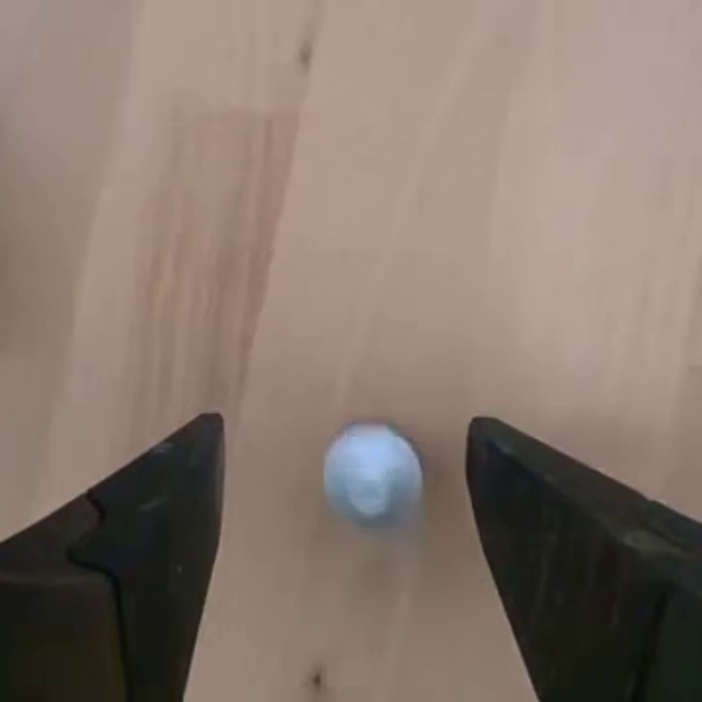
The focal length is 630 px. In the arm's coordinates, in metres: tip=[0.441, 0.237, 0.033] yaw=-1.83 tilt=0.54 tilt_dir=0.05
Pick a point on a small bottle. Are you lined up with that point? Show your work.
Small bottle: pixel (373, 468)
Spot straight below the gripper: (363, 459)
Offset right in the picture ≈ 0.001 m
Offset up in the picture ≈ -0.002 m
Picture right, in the arm's axes = (cos(yaw), sin(yaw)) = (cos(-1.83), sin(-1.83)) = (-0.256, -0.967)
Picture up, in the arm's axes = (-sin(yaw), cos(yaw)) = (0.967, -0.256)
Move = offset right × picture right + offset up × picture up = 0.001 × (-0.256, -0.967) + (-0.002) × (0.967, -0.256) = (-0.002, 0.000) m
New position = tip + move = (0.441, 0.237) + (-0.002, 0.000) = (0.439, 0.237) m
Distance to move = √((-0.002)² + 0.000²) = 0.002 m
Lined up (within 0.02 m)? 0.002 < 0.02, so yes
